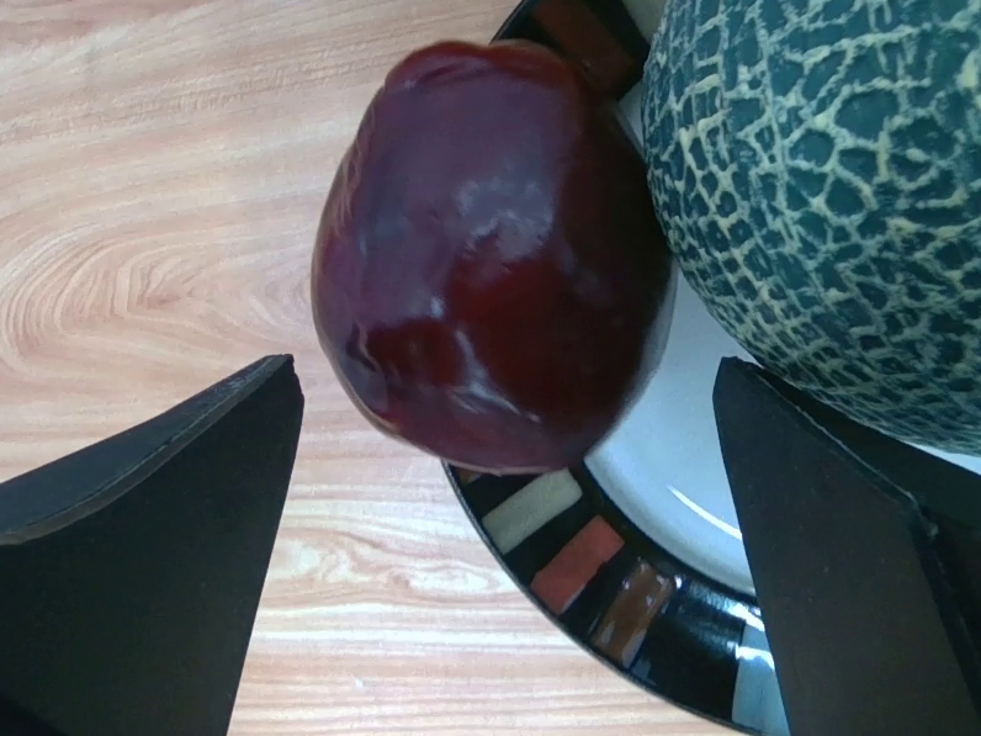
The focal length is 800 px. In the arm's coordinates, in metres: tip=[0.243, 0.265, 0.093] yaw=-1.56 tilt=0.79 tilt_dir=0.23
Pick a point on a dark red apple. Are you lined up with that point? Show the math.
Dark red apple: pixel (489, 258)
Spot straight below the gripper: (509, 380)
Offset right in the picture ≈ 0.003 m
Offset up in the picture ≈ 0.025 m
Picture right, in the arm's axes = (cos(yaw), sin(yaw)) = (cos(-1.56), sin(-1.56)) = (0.011, -1.000)
Picture up, in the arm's axes = (-sin(yaw), cos(yaw)) = (1.000, 0.011)
Move = offset right × picture right + offset up × picture up = 0.003 × (0.011, -1.000) + 0.025 × (1.000, 0.011) = (0.025, -0.003) m
New position = tip + move = (0.243, 0.265) + (0.025, -0.003) = (0.268, 0.262) m
Length of the move = √(0.025² + (-0.003)²) = 0.025 m
Lined up (within 0.02 m)? 0.025 ≥ 0.02, so no
